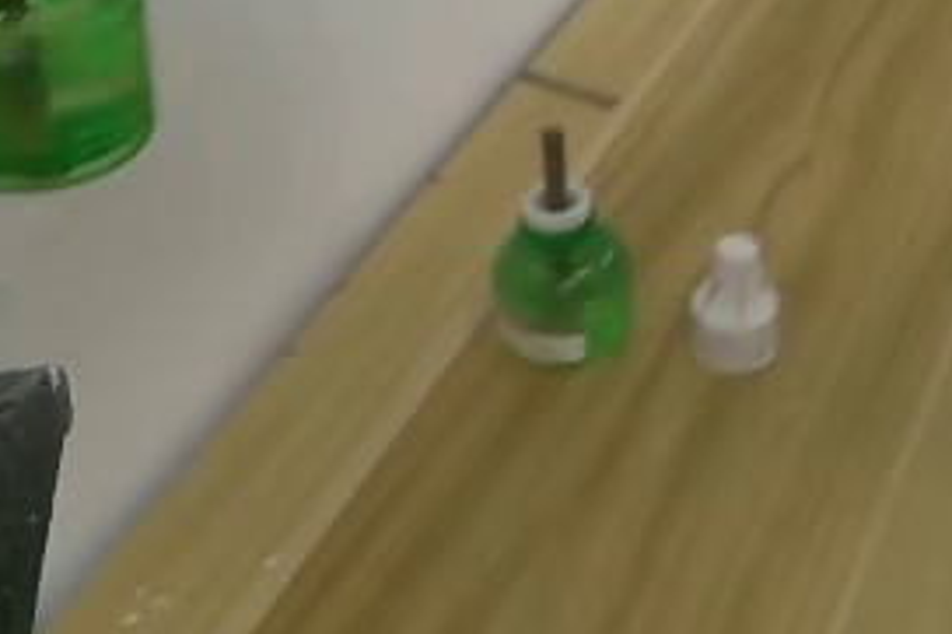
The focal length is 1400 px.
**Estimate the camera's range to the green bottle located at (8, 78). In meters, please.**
0.21 m

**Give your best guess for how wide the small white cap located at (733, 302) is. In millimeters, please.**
26 mm

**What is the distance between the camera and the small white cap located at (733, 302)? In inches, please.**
16 in

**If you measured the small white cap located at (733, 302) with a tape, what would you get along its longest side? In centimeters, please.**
4 cm

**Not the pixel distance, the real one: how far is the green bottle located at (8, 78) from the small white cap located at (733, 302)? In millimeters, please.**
263 mm

